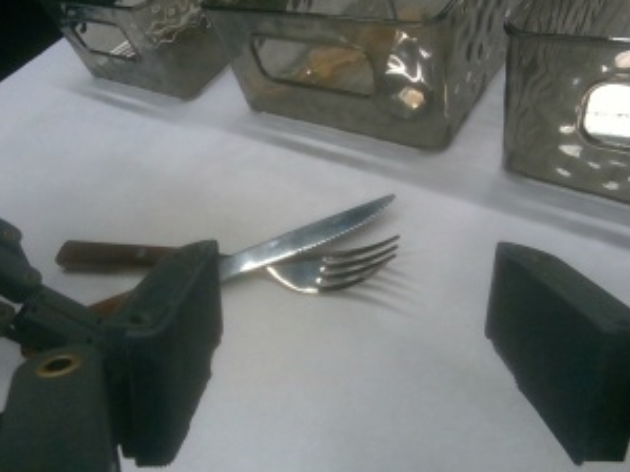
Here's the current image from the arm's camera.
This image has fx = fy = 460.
Is the camera more than 26 centimeters away from pixel (x=76, y=327)? Answer yes or no.
No.
how far is it pixel (x=494, y=359) to pixel (x=519, y=293)
In cm, please. Roughly is fine. Leave out the unit.
10
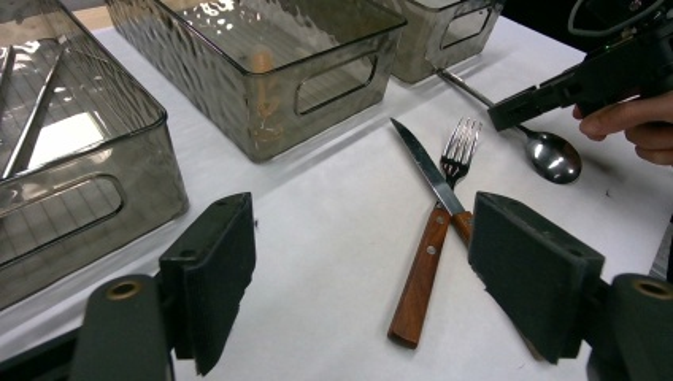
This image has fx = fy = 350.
Is the camera more than 9 centimeters away from pixel (x=65, y=216)? Answer yes or no.
Yes.
how far is it pixel (x=249, y=315) to pixel (x=65, y=216)
In cm, please. Roughly is fine. Leave out the unit.
13
